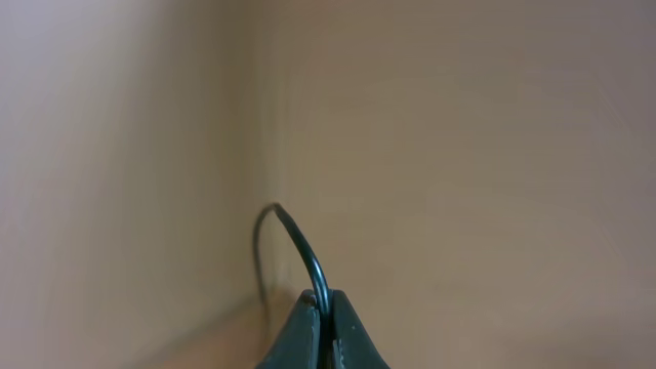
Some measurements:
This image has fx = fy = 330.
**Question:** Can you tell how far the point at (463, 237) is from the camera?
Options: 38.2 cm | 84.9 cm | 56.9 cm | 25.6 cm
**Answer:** 38.2 cm

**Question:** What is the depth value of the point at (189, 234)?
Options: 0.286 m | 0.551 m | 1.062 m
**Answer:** 0.551 m

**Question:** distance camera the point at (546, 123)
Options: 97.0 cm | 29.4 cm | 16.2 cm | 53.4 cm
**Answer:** 29.4 cm

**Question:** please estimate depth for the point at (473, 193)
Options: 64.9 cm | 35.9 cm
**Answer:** 35.9 cm

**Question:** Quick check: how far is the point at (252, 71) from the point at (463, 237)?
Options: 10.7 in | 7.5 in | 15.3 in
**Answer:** 15.3 in

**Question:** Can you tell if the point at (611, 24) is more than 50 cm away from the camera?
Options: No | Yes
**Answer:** No

